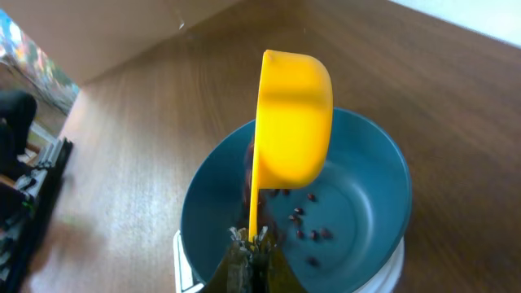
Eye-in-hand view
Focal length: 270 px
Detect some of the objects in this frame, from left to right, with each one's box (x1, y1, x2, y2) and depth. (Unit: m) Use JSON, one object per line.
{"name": "blue bowl", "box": [181, 108, 412, 292], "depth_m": 0.228}
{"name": "dark brown bean", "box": [306, 256, 319, 267], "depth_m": 0.217}
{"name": "dark brown bean", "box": [321, 228, 333, 239], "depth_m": 0.227}

